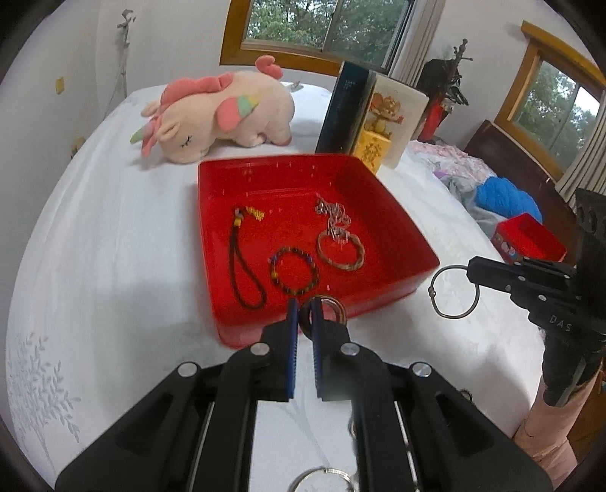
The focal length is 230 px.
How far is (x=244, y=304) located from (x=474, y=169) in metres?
2.358

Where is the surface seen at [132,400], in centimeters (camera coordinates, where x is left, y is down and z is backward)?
(16.5, 14.6, -14.2)

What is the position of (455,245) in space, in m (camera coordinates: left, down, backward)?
(-0.292, -0.008, -0.382)

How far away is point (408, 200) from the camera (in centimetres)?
43.9

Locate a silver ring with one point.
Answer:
[322,481]

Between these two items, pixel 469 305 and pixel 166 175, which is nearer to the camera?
pixel 469 305

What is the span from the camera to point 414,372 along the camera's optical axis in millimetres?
64

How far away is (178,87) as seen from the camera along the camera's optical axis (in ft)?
0.848

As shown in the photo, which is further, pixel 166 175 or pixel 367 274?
pixel 166 175

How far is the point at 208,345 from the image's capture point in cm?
20.1

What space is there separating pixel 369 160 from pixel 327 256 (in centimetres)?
27.4

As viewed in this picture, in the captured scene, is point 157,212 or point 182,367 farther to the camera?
point 157,212

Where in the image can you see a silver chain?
[333, 217]

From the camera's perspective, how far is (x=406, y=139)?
0.448 m

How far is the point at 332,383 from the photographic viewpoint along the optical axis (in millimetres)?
68

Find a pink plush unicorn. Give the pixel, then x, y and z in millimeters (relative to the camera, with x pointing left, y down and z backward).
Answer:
(215,113), at (142, -219, -310)

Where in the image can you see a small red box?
[530, 238]

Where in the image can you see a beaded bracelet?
[293, 271]

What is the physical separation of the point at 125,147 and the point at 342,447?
650 millimetres

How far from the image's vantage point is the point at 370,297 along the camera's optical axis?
0.212m

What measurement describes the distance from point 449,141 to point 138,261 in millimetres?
3073

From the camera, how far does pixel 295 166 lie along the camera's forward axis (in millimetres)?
340

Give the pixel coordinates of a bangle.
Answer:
(341, 249)
